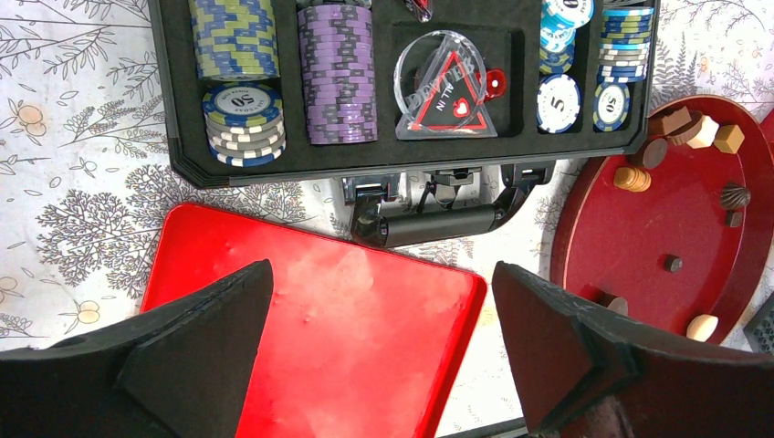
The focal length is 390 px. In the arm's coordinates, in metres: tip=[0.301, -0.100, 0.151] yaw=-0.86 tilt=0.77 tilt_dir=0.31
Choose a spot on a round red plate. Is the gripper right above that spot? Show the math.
Round red plate: pixel (622, 228)
Where the gripper would land: (314, 217)
Error right in the image ≈ 0.301 m
Error up in the image ≈ -0.026 m
Image right, in the arm's axes = (cos(yaw), sin(yaw)) = (cos(-0.86), sin(-0.86)) = (0.652, -0.758)
Image up, in the arm's axes = (-sin(yaw), cos(yaw)) = (0.758, 0.652)
Move = error right × image right + error up × image up = 0.301 × (0.652, -0.758) + (-0.026) × (0.758, 0.652) = (0.177, -0.245) m
Goal = tip + move = (0.301, -0.100) + (0.177, -0.245) = (0.478, -0.345) m
Distance to move = √(0.177² + (-0.245)²) = 0.302 m
Lined up (within 0.02 m)? 0.302 ≥ 0.02, so no
